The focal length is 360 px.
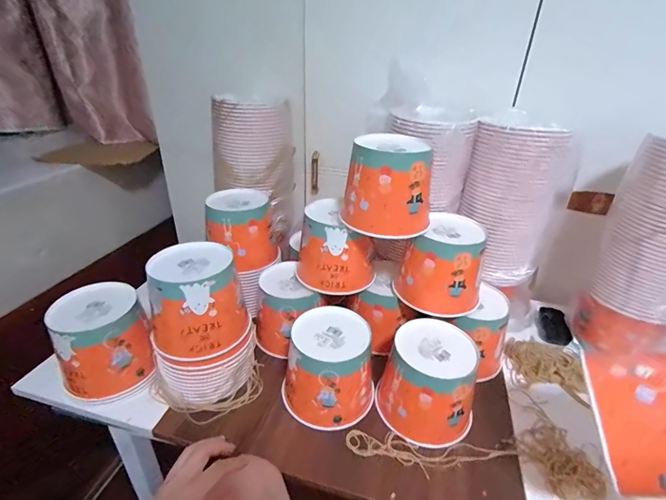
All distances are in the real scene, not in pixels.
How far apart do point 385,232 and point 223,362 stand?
1.111 ft

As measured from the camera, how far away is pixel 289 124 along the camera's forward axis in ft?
2.596

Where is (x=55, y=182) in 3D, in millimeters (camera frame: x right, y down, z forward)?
(-658, -159, 854)

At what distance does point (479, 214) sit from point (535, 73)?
0.394 metres

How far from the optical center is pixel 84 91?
1.177 m

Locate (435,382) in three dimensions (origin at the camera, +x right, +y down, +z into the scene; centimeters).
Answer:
(14.8, 19.3, 52.4)

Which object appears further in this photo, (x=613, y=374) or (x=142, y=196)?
(x=142, y=196)

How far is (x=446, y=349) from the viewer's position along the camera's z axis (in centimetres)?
57.5

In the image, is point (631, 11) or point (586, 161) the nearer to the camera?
point (631, 11)

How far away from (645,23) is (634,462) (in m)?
0.834

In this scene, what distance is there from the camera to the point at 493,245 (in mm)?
696

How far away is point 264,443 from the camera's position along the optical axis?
0.556 meters

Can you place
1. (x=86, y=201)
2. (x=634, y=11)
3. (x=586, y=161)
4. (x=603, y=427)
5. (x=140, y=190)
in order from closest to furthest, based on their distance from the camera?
(x=603, y=427) → (x=634, y=11) → (x=586, y=161) → (x=86, y=201) → (x=140, y=190)

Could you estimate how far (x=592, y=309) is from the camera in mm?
690

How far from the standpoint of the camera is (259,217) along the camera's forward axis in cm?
71.8

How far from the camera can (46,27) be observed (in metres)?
1.109

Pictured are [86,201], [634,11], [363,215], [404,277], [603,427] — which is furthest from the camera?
[86,201]

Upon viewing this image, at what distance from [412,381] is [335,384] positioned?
11.5cm

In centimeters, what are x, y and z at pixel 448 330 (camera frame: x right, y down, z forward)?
(19.7, 13.7, 61.5)

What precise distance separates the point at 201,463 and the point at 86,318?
349 mm

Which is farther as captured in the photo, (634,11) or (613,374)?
(634,11)

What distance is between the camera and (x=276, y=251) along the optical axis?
80.0cm

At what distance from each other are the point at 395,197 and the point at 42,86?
1.398 meters
